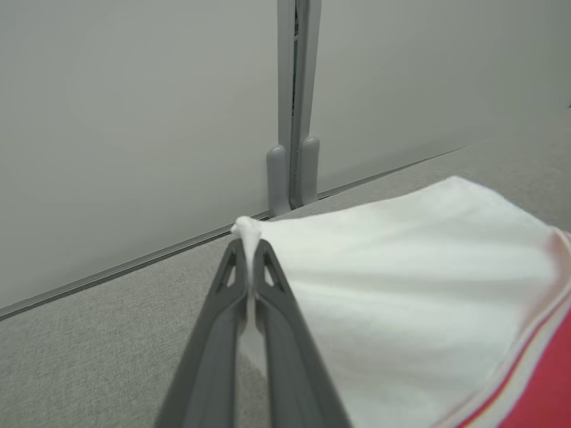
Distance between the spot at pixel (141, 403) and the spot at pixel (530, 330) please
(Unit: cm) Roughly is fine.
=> I'd say 24cm.
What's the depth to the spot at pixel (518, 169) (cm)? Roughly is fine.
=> Estimated at 32cm.
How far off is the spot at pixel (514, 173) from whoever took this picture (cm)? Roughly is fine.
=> Roughly 31cm from the viewpoint.
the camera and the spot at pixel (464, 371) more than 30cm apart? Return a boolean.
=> False
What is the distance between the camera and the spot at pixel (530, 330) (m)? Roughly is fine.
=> Maybe 0.19m.
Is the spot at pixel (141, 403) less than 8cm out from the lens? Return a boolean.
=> False
